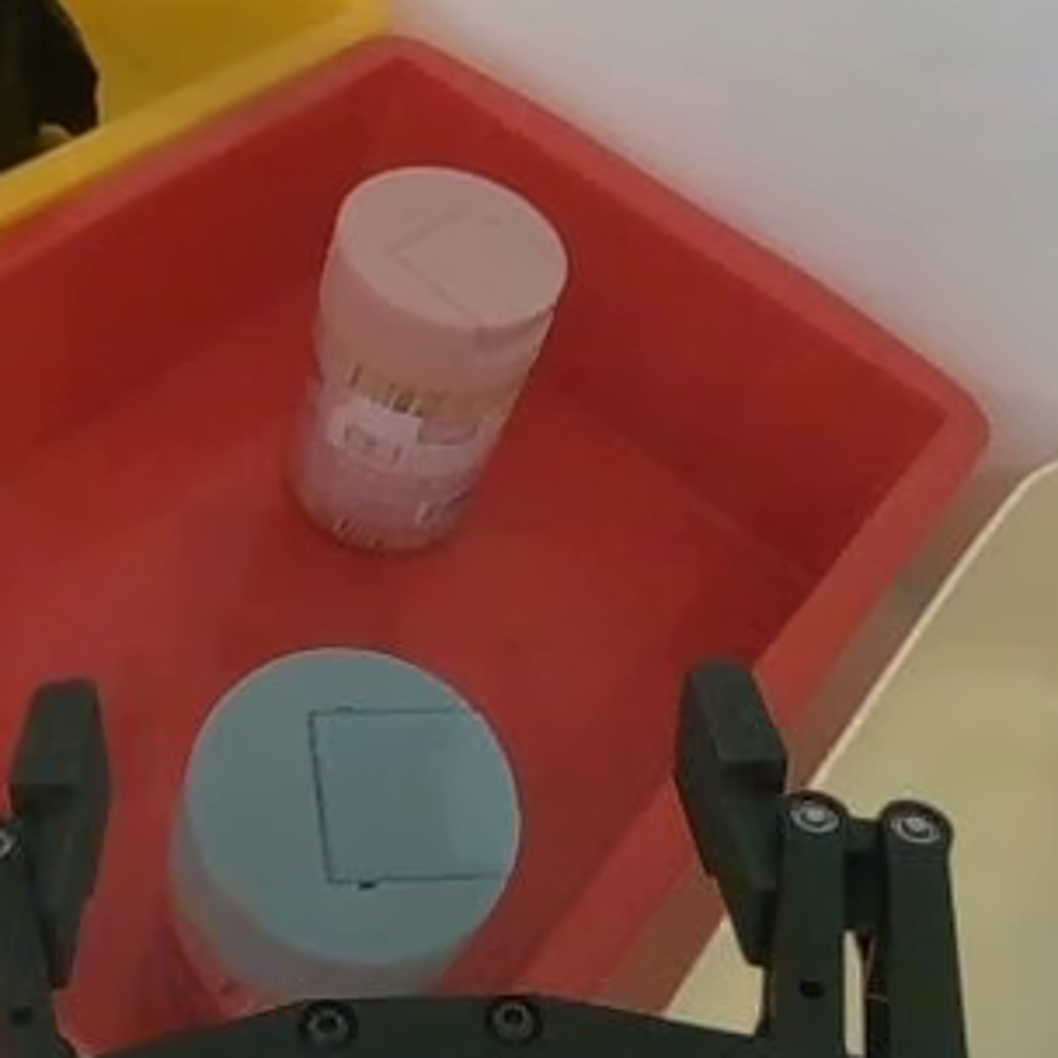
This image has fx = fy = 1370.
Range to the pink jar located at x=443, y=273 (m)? 0.278 m
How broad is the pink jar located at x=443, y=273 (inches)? 1.7 in
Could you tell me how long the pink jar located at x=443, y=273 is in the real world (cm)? 8.8 cm
